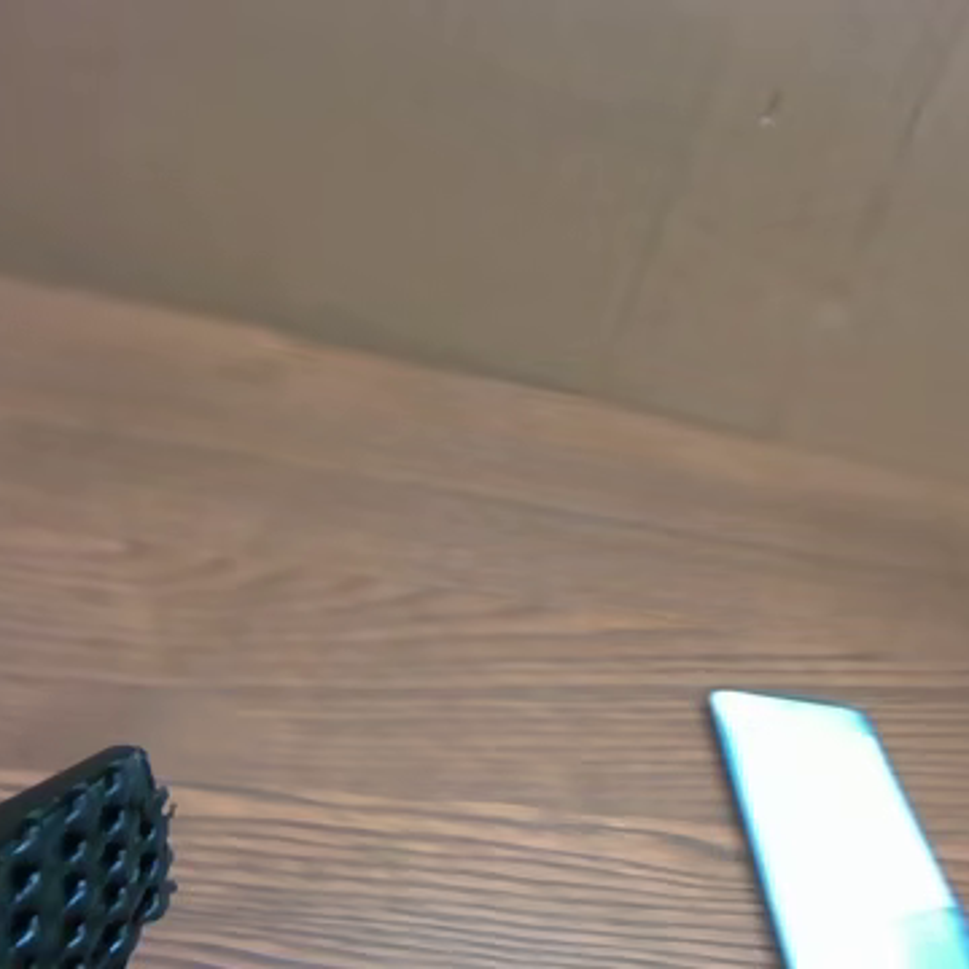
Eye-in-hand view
Tell me whether the phone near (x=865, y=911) is left or right of the end effector. -> right
Robot, how far forward along the tool axis is the phone from your fingertips in cm? Leave out the unit. -> 13.8
Tell me whether the hand should shift up or down, as the wrist camera sees it, to point at the phone. -> down
